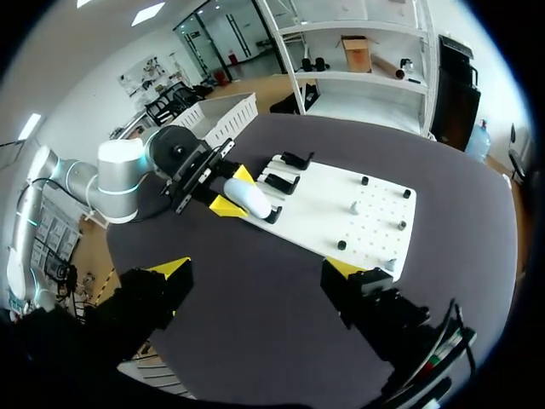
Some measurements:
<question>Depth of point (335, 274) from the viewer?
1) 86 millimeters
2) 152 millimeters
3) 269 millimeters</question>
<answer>1) 86 millimeters</answer>
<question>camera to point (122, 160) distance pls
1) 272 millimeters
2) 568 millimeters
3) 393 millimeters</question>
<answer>1) 272 millimeters</answer>
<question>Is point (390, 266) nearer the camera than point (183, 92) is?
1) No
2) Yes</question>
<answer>2) Yes</answer>
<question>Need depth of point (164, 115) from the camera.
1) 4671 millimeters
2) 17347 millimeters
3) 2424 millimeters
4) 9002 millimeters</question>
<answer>3) 2424 millimeters</answer>
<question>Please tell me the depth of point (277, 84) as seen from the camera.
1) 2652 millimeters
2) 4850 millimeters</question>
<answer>1) 2652 millimeters</answer>
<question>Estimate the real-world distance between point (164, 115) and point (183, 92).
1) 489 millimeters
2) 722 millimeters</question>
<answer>1) 489 millimeters</answer>
